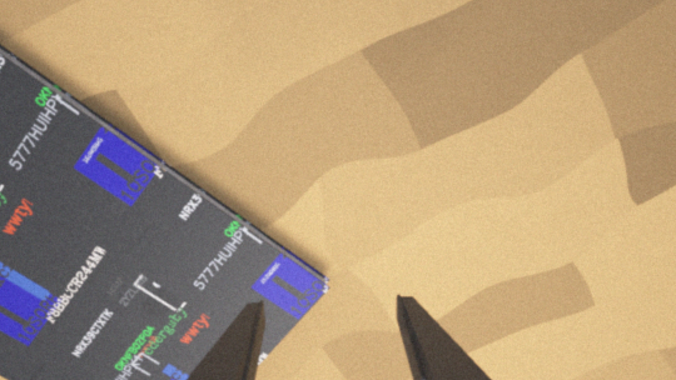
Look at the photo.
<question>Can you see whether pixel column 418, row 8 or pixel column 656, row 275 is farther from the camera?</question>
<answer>Pixel column 656, row 275.</answer>
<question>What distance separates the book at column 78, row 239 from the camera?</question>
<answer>239 mm.</answer>
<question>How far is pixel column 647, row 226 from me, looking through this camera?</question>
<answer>261 mm.</answer>
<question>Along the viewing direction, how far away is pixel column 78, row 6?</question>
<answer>210 mm.</answer>
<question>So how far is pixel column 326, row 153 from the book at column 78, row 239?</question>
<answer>142 mm.</answer>
